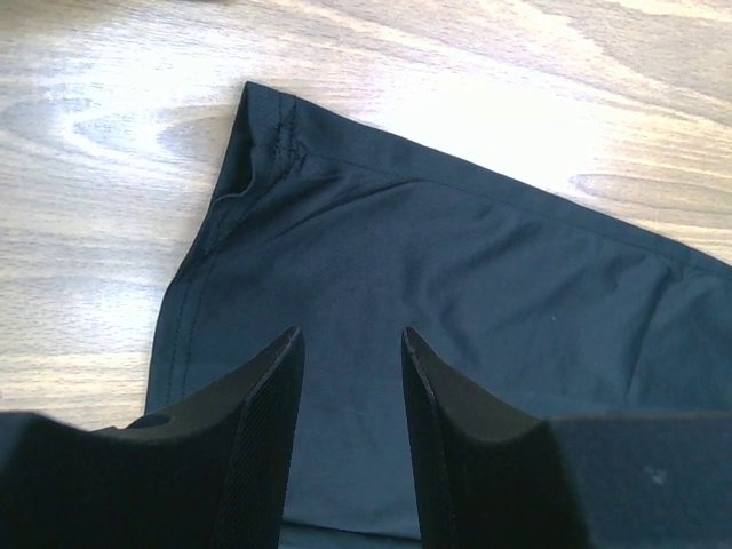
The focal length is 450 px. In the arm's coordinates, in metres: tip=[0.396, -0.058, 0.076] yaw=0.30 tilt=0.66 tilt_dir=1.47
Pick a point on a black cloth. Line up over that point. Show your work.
Black cloth: pixel (351, 233)
Spot straight below the gripper: (318, 288)
Gap right in the picture ≈ 0.016 m
Gap up in the picture ≈ 0.024 m
Picture right, in the arm's axes = (cos(yaw), sin(yaw)) = (cos(0.30), sin(0.30)) = (0.955, 0.296)
Picture up, in the arm's axes = (-sin(yaw), cos(yaw)) = (-0.296, 0.955)
Move = gap right × picture right + gap up × picture up = 0.016 × (0.955, 0.296) + 0.024 × (-0.296, 0.955) = (0.008, 0.028) m
New position = tip + move = (0.396, -0.058) + (0.008, 0.028) = (0.404, -0.030) m
Length of the move = √(0.008² + 0.028²) = 0.029 m
Lined up before the move (within 0.02 m)? 0.029 ≥ 0.02, so no
